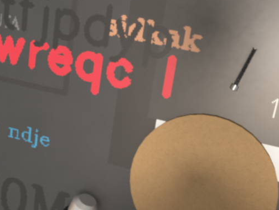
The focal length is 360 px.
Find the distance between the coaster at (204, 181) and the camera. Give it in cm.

~22.1 cm

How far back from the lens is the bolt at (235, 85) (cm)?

~20.6 cm

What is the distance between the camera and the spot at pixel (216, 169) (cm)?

~21.7 cm

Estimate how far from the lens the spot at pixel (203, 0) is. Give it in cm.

~20.7 cm

